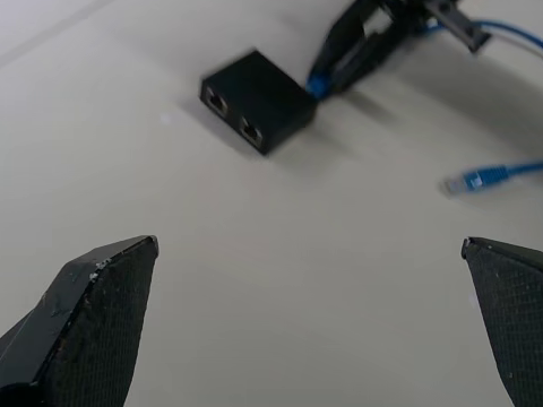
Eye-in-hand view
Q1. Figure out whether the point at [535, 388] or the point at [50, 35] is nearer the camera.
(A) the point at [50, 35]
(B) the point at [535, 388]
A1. (B)

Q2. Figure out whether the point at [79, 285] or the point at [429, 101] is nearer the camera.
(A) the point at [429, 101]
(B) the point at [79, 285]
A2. (B)

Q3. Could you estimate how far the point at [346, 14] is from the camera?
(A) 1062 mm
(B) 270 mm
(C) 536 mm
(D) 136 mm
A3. (B)

